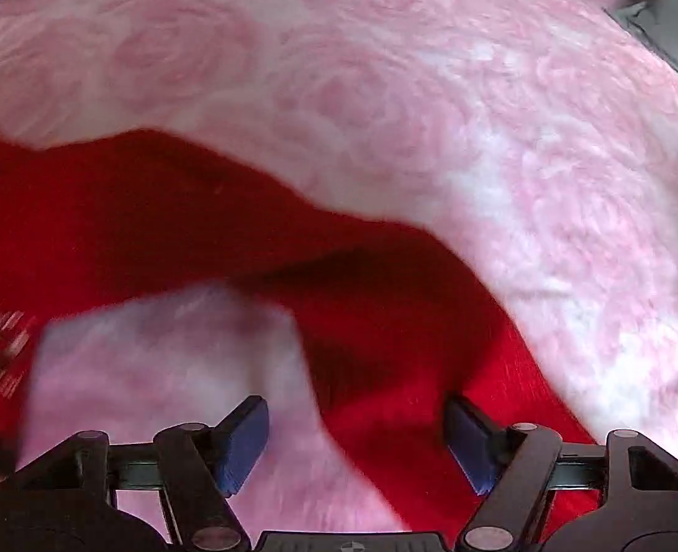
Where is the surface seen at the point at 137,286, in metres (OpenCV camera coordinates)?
(-0.072, 0.003, 0.153)

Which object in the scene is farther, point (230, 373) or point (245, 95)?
point (245, 95)

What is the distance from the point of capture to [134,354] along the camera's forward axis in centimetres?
14.6

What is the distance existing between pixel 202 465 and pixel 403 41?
0.274 metres

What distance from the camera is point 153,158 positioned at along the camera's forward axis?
6.97 inches

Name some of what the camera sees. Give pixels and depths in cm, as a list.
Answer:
- blanket (415, 49): 26.5 cm

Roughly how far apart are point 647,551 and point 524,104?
268 millimetres

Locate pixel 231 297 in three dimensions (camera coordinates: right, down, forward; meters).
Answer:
(-0.038, 0.007, 0.160)

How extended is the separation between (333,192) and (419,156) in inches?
2.00

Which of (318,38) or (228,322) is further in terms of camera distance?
(318,38)

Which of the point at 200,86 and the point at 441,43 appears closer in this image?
the point at 200,86

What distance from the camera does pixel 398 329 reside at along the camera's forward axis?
6.25 inches

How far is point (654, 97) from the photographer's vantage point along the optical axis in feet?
1.028

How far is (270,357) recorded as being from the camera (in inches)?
6.04

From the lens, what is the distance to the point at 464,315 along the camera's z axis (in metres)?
0.165

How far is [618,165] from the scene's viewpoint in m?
0.247

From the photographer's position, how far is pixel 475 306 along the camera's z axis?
167 mm

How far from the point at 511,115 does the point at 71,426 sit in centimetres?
26.7
